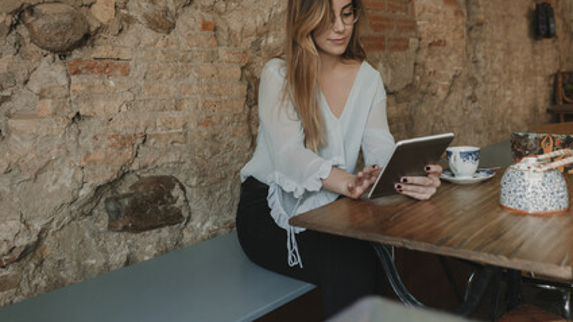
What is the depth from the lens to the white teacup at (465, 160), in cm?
175.7
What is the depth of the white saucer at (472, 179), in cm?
176.6
